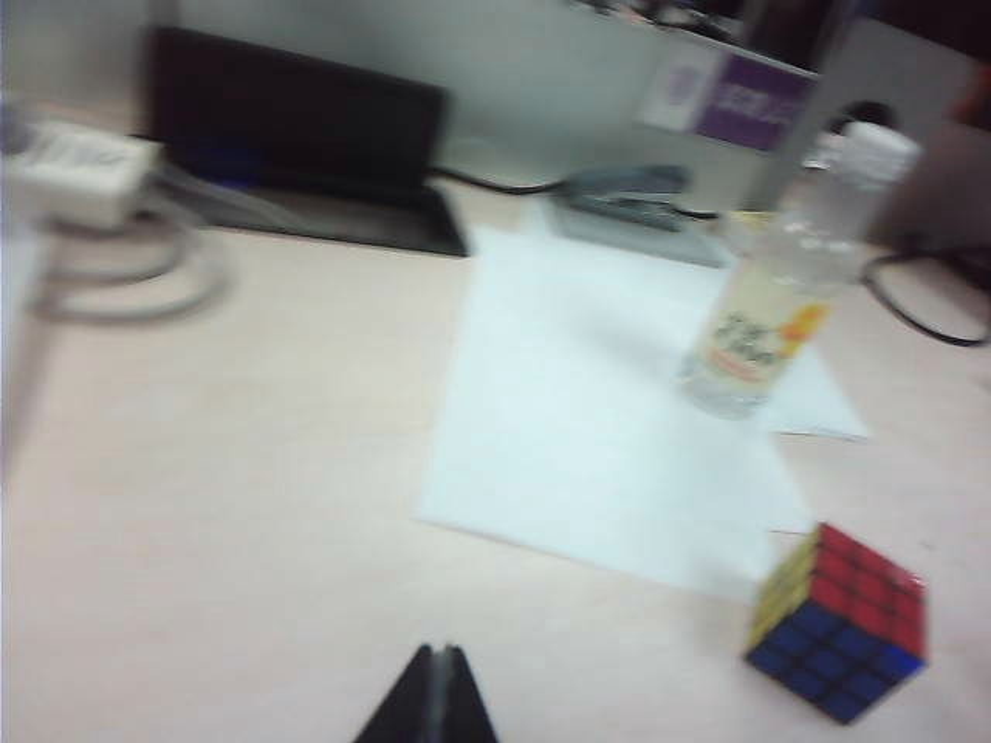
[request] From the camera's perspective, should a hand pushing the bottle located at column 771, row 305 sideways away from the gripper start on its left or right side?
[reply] Left
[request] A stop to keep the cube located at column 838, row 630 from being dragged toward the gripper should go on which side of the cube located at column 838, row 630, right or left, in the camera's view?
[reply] Left
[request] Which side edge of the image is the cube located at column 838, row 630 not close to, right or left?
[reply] Left
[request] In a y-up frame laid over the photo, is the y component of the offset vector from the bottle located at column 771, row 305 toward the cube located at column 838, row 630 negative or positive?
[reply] Negative
